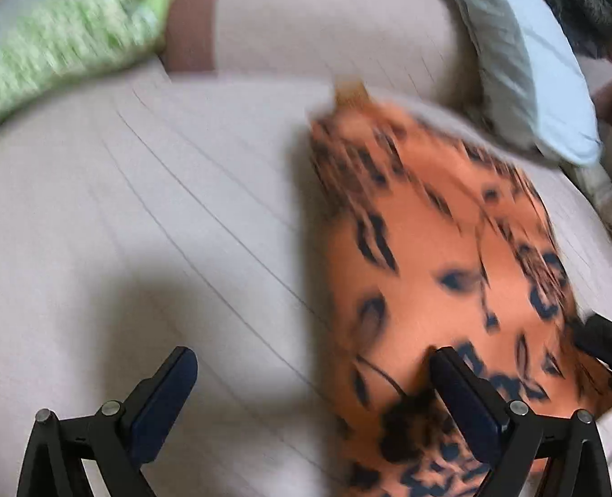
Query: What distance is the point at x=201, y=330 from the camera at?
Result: 14.1 cm.
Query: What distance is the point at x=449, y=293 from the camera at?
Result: 11.4 cm.
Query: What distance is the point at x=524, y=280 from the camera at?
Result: 12.4 cm.
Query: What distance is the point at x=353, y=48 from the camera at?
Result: 32.3 cm.
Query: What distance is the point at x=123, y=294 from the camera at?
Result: 14.3 cm.
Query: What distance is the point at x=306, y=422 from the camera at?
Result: 12.3 cm.
